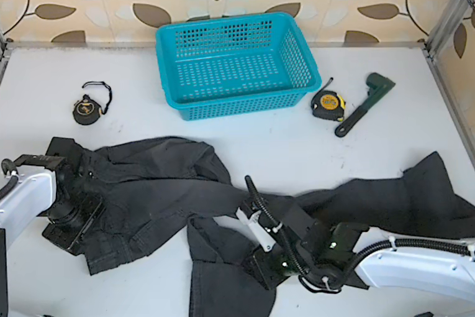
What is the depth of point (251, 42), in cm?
120.1
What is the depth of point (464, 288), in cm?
49.1
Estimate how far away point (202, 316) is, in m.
0.793
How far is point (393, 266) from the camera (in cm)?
55.7
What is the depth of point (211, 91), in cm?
113.5
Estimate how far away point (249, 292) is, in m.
0.818
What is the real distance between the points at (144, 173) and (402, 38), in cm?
82.1
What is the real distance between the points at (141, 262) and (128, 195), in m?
0.128
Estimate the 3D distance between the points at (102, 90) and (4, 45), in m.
0.340
